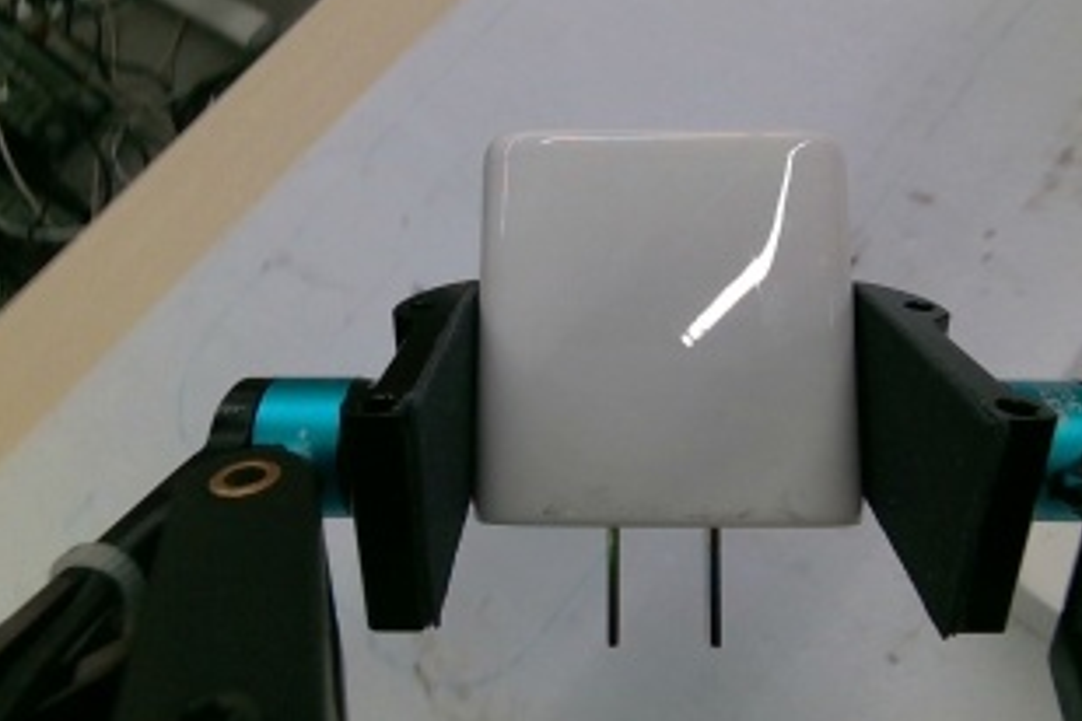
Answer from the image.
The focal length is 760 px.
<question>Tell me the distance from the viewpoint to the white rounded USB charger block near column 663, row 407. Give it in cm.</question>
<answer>8.8 centimetres</answer>
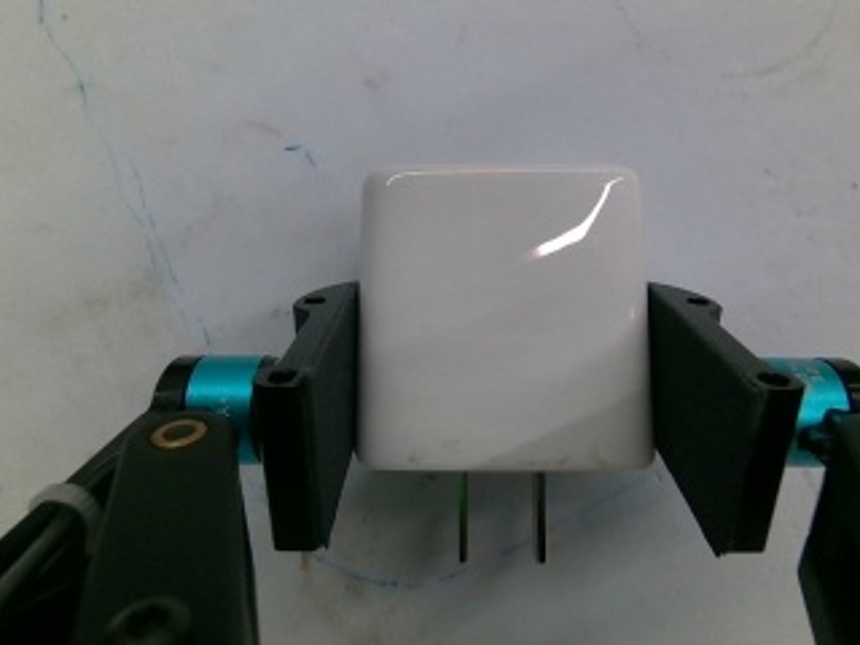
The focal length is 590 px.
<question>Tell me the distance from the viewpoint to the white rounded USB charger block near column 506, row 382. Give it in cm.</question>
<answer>8.1 centimetres</answer>
